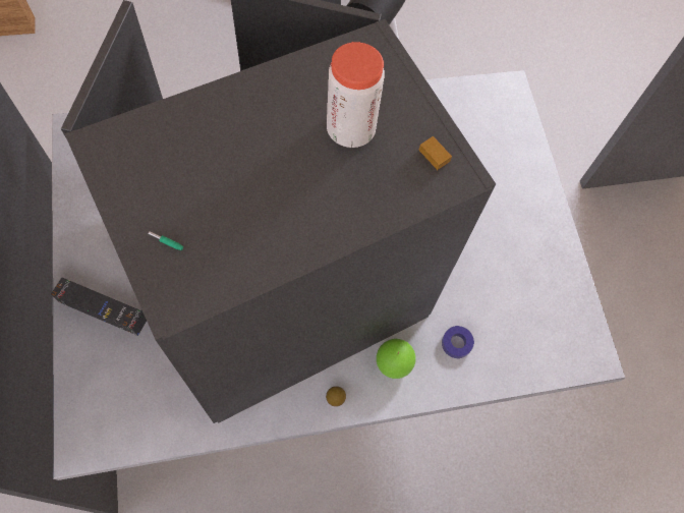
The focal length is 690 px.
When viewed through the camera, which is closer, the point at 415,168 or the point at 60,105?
the point at 415,168

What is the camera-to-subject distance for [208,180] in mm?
919

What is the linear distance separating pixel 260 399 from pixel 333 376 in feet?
0.50

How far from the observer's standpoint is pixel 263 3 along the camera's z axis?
1071 mm

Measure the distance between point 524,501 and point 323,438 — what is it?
0.63 metres

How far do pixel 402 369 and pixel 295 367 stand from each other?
0.21 meters

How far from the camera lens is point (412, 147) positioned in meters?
0.95

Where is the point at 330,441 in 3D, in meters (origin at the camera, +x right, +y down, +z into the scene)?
(-0.035, 0.555, 2.067)

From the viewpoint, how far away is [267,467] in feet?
6.66

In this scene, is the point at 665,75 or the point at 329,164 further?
the point at 665,75

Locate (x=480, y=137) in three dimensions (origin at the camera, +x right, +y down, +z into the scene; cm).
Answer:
(33.4, -28.5, 163.2)

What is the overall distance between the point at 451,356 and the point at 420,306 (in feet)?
0.50

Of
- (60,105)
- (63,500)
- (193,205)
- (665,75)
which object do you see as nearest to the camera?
(193,205)

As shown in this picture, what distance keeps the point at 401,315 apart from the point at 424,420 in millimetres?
897

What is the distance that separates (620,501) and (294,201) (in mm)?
1651

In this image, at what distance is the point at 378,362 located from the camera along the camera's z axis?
1.35 metres

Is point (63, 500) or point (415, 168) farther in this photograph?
point (63, 500)

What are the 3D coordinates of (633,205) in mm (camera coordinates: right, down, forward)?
(1064, -188, 2446)

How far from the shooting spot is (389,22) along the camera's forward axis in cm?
117.3

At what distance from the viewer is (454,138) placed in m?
0.96

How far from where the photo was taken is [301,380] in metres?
1.37

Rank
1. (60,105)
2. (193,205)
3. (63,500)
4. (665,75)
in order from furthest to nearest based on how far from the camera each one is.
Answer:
1. (60,105)
2. (665,75)
3. (63,500)
4. (193,205)

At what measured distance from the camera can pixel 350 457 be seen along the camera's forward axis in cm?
205.0
